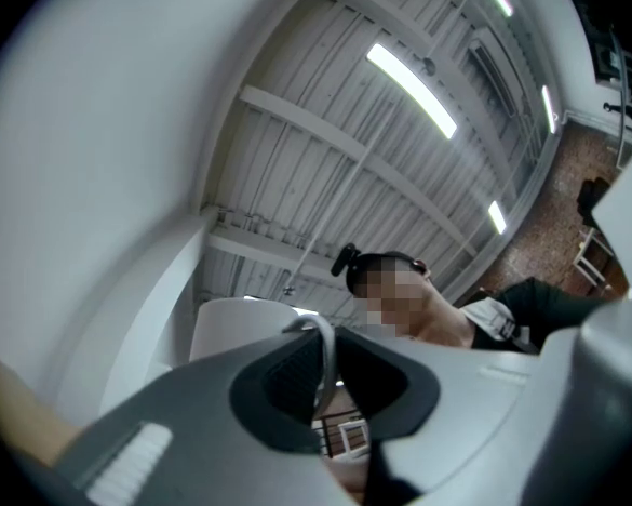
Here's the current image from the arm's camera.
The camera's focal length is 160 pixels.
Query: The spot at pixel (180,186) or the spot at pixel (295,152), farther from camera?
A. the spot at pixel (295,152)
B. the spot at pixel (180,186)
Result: A. the spot at pixel (295,152)
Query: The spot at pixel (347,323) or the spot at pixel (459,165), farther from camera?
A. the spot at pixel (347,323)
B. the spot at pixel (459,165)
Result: A. the spot at pixel (347,323)
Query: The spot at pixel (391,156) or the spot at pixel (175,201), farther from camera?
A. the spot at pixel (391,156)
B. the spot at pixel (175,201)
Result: A. the spot at pixel (391,156)
